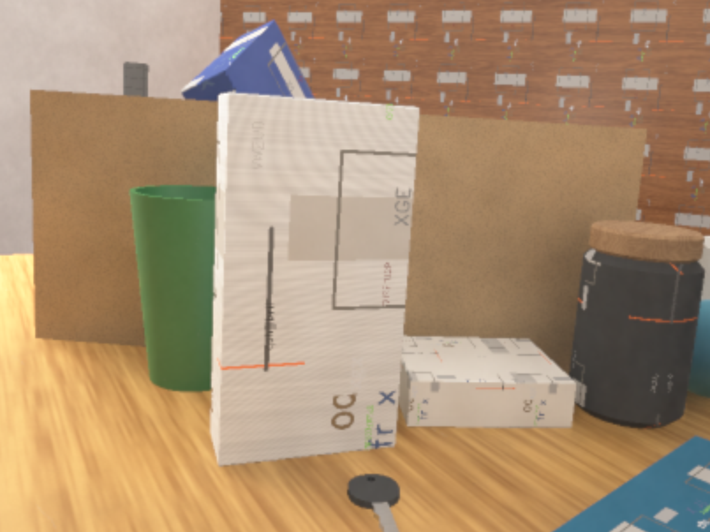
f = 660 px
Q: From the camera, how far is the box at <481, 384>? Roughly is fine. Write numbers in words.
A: Three hundred sixty-three millimetres.
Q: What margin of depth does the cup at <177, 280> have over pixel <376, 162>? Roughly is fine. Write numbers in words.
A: Seventy millimetres.
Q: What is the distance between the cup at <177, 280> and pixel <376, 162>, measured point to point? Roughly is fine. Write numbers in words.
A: One hundred forty-one millimetres.
